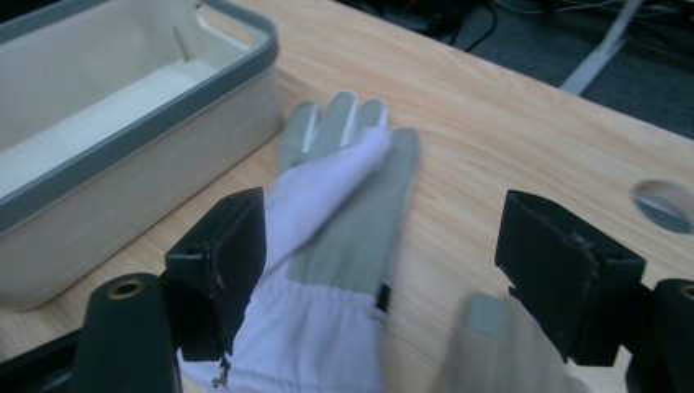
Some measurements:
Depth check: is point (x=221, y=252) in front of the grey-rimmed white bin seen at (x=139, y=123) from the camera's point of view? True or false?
true

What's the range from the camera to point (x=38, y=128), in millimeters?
approximately 329 millimeters

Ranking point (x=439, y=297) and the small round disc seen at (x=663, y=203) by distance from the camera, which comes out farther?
the small round disc seen at (x=663, y=203)

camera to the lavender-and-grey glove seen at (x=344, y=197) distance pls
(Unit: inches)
approximately 9.3 inches

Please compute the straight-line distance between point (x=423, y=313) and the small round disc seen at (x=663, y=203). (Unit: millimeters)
approximately 207 millimeters

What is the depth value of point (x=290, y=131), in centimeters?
approximately 29.3 centimeters

